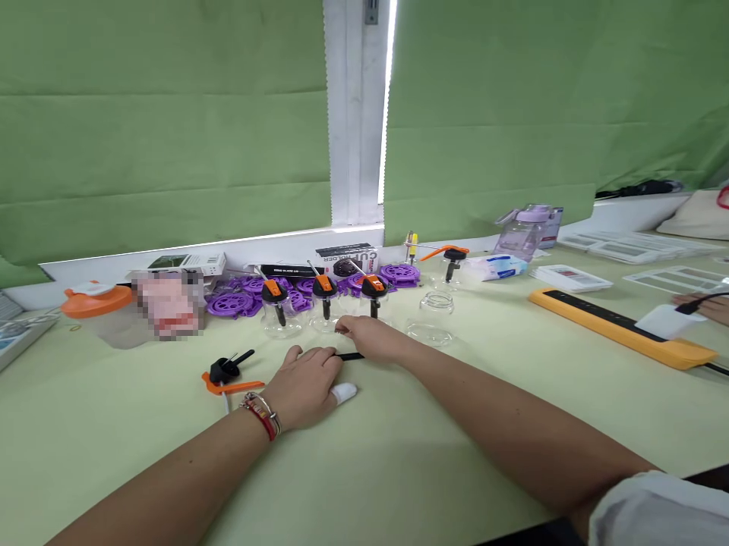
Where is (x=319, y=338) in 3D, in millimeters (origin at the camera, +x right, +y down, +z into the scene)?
(-83, 157, 432)

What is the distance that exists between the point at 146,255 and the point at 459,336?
2.261 ft

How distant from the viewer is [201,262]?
472 millimetres

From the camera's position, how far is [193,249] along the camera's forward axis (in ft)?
1.616

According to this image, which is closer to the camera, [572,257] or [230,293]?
[230,293]

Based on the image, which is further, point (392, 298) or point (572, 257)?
point (572, 257)

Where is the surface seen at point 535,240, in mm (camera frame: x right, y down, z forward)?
(444, -115, 742)

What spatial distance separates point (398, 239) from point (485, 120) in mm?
400

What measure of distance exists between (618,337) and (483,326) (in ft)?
0.594

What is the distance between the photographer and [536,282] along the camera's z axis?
2.130ft

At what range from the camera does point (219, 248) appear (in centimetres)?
52.8

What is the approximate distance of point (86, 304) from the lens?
0.305 meters

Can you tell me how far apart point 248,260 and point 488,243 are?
2.515 ft

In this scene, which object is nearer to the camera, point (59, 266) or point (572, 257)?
point (59, 266)

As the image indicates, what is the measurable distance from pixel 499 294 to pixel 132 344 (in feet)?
2.468

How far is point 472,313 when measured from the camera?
0.517 m

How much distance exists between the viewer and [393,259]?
72.5 centimetres

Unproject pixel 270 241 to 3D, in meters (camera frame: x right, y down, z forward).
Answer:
(-0.240, -0.106, 0.584)

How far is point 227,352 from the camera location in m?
0.395

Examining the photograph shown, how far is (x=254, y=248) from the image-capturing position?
57.7cm

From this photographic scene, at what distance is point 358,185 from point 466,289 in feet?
1.435
